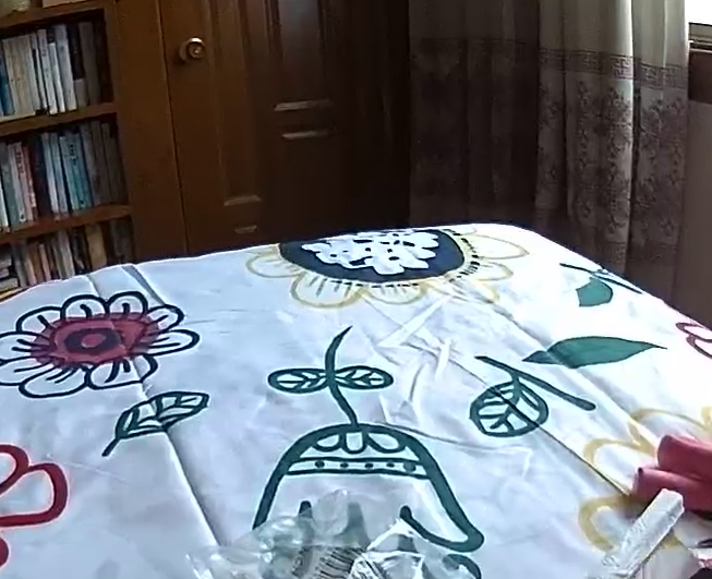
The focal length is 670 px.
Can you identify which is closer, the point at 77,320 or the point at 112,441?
the point at 112,441

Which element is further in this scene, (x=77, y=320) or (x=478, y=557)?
(x=77, y=320)

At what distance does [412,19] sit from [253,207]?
0.697 metres

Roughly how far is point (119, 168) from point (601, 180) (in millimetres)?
1109

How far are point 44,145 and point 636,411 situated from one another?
58.76 inches

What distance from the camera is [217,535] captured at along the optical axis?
0.266 meters

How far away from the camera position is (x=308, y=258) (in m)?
0.562

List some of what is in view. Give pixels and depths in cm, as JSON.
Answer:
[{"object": "floral-clothed table", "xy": [179, 480], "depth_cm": 29.7}]

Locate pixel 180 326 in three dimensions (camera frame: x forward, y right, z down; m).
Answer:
(0.454, -0.121, 0.024)

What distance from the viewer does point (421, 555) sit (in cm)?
24.5

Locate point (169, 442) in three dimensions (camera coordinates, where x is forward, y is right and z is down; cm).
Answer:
(32.5, -9.5, 7.6)

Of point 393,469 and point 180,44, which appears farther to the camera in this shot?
point 180,44

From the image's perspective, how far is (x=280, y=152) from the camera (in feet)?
6.203

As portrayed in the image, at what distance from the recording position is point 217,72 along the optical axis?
175.3cm

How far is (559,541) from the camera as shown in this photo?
26.4cm

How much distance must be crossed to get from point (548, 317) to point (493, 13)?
131.5 centimetres

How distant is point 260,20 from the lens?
1766mm

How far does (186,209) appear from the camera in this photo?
180.1 centimetres
